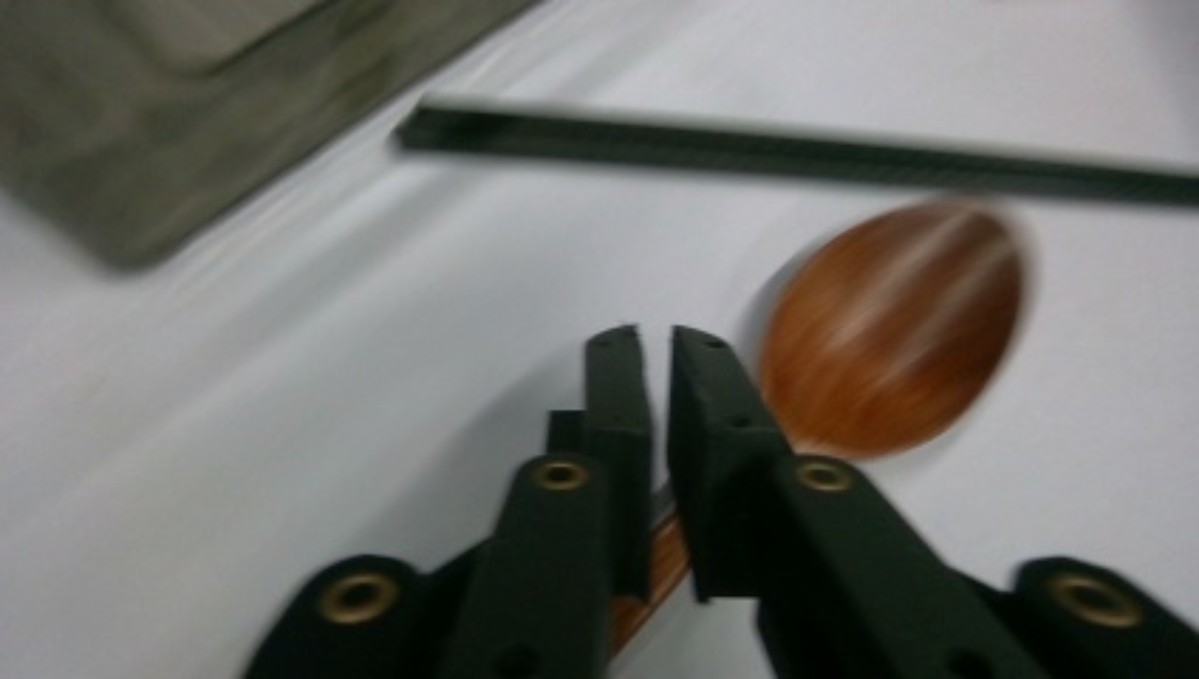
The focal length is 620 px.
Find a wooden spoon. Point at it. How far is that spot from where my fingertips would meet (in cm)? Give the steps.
Where the fingertips would meet: at (652, 379), depth ≈ 11.4 cm
Wooden spoon: at (892, 321), depth ≈ 11.8 cm
Forward = object depth - fingertip depth = 11.8 - 11.4 = 0.4 cm
Right of the fingertips ≈ 4.7 cm
Down from the fingertips ≈ -1.1 cm
Distance = √(forward² + right² + down²) = √(0.4² + 4.7² + (-1.1)²) = 4.8 cm
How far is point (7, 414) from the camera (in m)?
0.12
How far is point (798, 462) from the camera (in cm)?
7.2
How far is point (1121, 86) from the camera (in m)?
0.17
